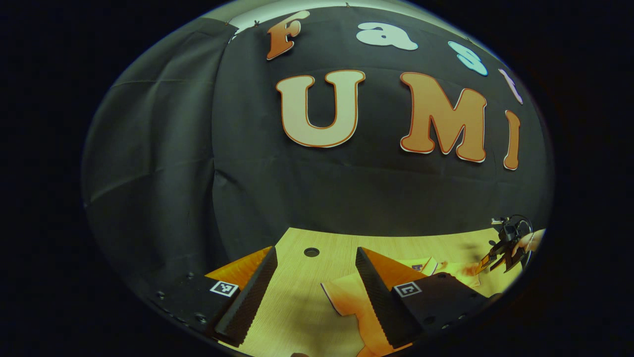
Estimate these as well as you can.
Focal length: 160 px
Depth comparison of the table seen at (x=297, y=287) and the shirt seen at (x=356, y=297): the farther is the table.
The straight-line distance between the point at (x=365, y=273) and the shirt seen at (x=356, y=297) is 341 millimetres.
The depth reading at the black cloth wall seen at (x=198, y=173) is 498 millimetres.
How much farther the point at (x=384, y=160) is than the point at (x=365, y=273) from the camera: 383 millimetres.
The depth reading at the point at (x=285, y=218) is 688 millimetres.
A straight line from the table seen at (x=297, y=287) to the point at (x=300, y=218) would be 355 millimetres long.
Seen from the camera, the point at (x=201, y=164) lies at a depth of 506 millimetres.
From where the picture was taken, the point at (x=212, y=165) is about 560 millimetres away.
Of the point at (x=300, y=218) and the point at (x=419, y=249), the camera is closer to the point at (x=419, y=249).
